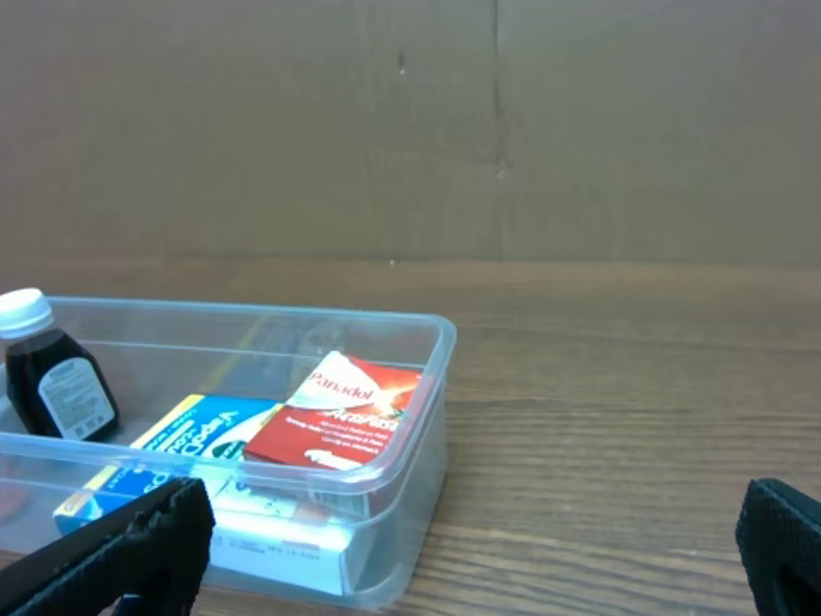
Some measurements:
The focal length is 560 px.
**Question:** Looking at the gripper, is the container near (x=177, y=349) off to its left or its right? Return JSON.
**Answer:** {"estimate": "left"}

**Question:** With 50 cm more along my pointing direction, would I still be short of the container? Return JSON.
**Answer:** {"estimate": false}

